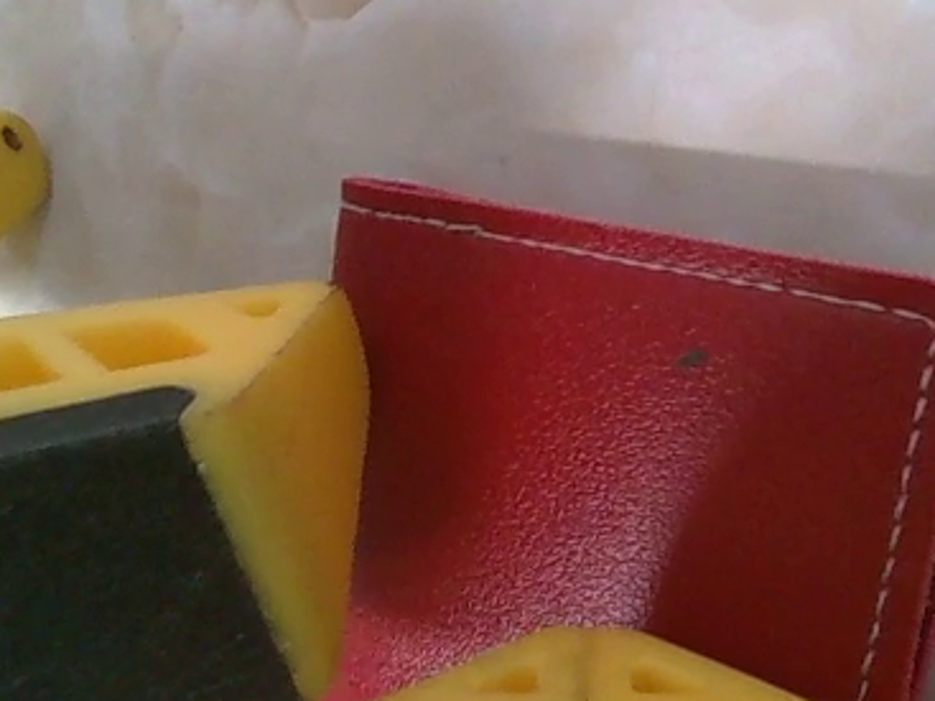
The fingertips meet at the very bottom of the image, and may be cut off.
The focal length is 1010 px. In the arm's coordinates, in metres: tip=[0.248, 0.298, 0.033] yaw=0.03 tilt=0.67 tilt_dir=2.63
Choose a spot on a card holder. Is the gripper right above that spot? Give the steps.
Card holder: pixel (635, 419)
Where the gripper would land: (638, 644)
Offset right in the picture ≈ 0.000 m
Offset up in the picture ≈ 0.023 m
Picture right, in the arm's axes = (cos(yaw), sin(yaw)) = (cos(0.03), sin(0.03)) = (1.000, 0.030)
Picture up, in the arm's axes = (-sin(yaw), cos(yaw)) = (-0.030, 1.000)
Move = offset right * picture right + offset up * picture up = 0.000 * (1.000, 0.030) + 0.023 * (-0.030, 1.000) = (-0.001, 0.023) m
New position = tip + move = (0.248, 0.298) + (-0.001, 0.023) = (0.247, 0.321) m
Distance to move = sqrt((-0.001)^2 + 0.023^2) = 0.023 m
Lined up (within 0.02 m)? 0.023 >= 0.02, so no
